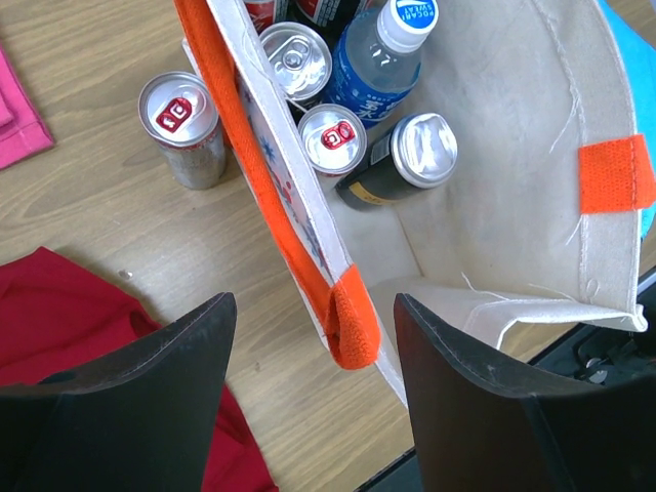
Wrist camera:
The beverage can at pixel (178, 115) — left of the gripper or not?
yes
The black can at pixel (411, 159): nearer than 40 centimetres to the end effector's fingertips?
yes
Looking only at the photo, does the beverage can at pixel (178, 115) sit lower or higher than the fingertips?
higher
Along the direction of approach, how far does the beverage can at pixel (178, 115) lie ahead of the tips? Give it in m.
approx. 0.158 metres
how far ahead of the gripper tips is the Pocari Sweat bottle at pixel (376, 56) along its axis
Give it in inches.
approx. 7.0 inches
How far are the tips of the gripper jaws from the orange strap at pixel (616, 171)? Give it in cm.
approx. 18.1 centimetres
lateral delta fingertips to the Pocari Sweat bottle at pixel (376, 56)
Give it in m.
right: 0.036 metres
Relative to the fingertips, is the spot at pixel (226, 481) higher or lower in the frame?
lower
